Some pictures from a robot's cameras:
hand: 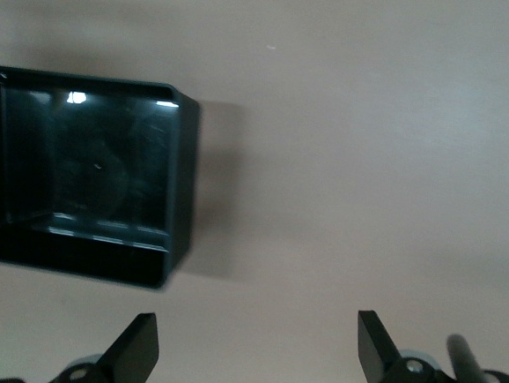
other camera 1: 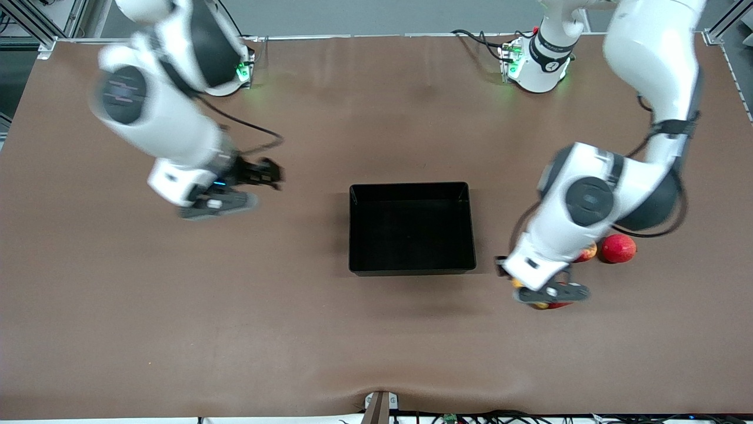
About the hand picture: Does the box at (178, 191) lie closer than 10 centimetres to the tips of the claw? No.
